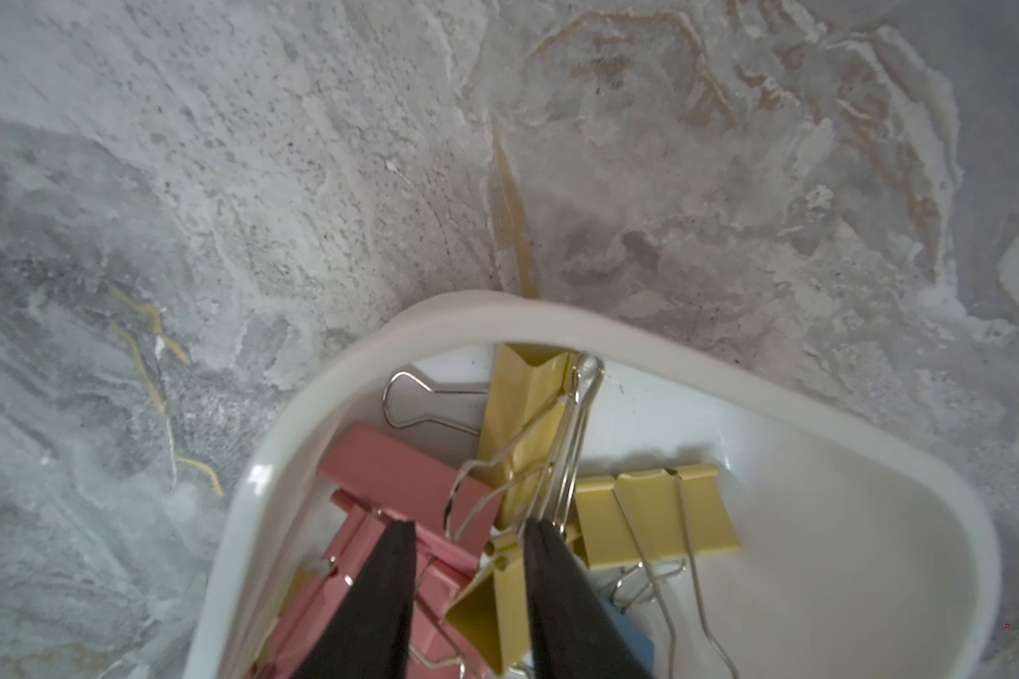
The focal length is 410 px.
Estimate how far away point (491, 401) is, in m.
0.13
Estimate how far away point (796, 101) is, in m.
0.12
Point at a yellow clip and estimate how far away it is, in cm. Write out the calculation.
Pixel: (650, 494)
Opposite edges: (580, 525), (724, 505)
Apparent size = √((724 - 580)² + (525 - 505)²) = 145 px
Actual size ≈ 5.0 cm
Depth = focal length × actual size / apparent size = 410 × 5.0 / 145 = 14.1 cm
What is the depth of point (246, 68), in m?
0.11
